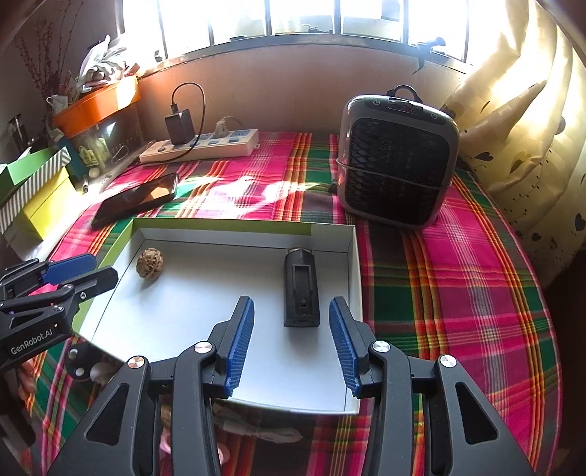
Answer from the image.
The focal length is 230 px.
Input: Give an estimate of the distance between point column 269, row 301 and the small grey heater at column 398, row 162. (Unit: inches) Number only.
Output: 6.5
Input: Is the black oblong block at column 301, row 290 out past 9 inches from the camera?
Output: No.
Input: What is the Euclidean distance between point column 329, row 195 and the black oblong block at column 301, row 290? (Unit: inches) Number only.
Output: 6.1
